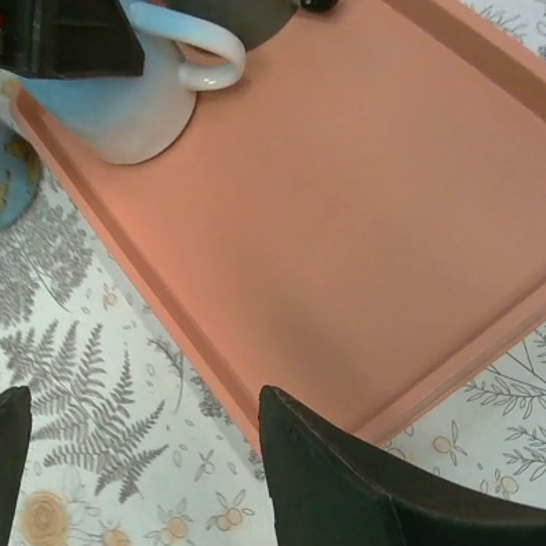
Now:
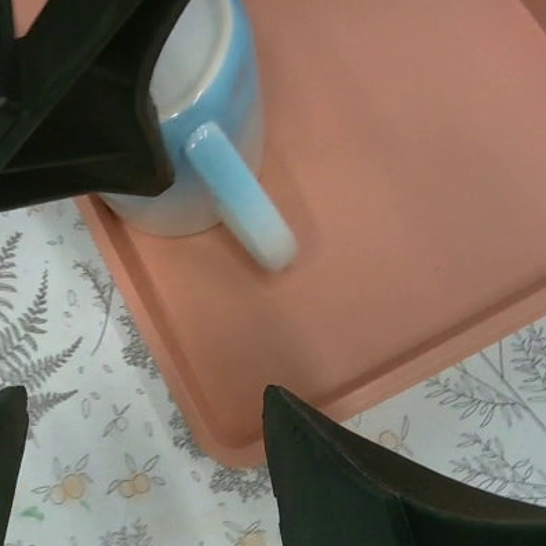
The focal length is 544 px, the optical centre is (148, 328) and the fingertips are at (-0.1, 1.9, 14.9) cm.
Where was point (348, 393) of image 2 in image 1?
[389, 405]
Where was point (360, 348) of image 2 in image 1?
[397, 367]
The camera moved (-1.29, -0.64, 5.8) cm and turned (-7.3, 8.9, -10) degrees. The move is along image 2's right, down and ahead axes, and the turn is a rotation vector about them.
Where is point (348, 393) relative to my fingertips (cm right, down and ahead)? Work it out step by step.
Same point in image 1: (389, 405)
Lens distortion: small
Without the rotation = (389, 405) rotated by (7.3, -8.9, 10) degrees = (282, 364)
Disparity in x = 282 − 348 = -66 px
Pixels from centre = 282 − 148 = 134 px
Depth = (focal length × move right − pixels from centre × move ahead) / disparity = (544 × (-1.29) − 134 × 5.8) / (-66) = (-701.76 − 777.2) / (-66) = -1478.96 / (-66) = 22.4 cm
Right of the camera = (x − centre x) × depth / focal length = (348 − 148) × 22.4 / 544 = 8.2 cm
Down from the camera = (y − centre y) × depth / focal length = (393 − 328) × 22.4 / 544 = 2.7 cm
Offset = (right, down, depth) − fingertips = (8.2, 2.7, 22.4) − (-0.1, 1.9, 14.9) = (8.3, 0.8, 7.5) cm
Between the fingers? no
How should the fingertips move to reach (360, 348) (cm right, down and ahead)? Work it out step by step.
Same point in image 1: (397, 367)
Lens distortion: small
Without the rotation = (397, 367) rotated by (7.3, -8.9, 10) degrees = (296, 331)
Disparity in x = 296 − 360 = -64 px
Pixels from centre = 296 − 148 = 148 px
Depth = (focal length × move right − pixels from centre × move ahead) / disparity = (544 × (-1.29) − 148 × 5.8) / (-64) = (-701.76 − 858.4) / (-64) = -1560.16 / (-64) = 24.4 cm
Right of the camera = (x − centre x) × depth / focal length = (360 − 148) × 24.4 / 544 = 9.5 cm
Down from the camera = (y − centre y) × depth / focal length = (348 − 328) × 24.4 / 544 = 0.9 cm
Offset = (right, down, depth) − fingertips = (9.5, 0.9, 24.4) − (-0.1, 1.9, 14.9) = (9.6, -1.0, 9.5) cm
Between the fingers? no
